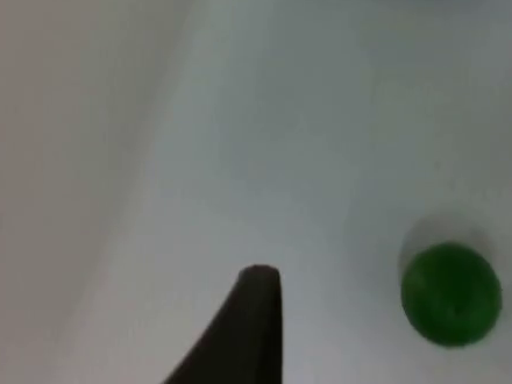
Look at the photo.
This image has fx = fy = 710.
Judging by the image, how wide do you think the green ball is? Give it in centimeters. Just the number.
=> 4.3
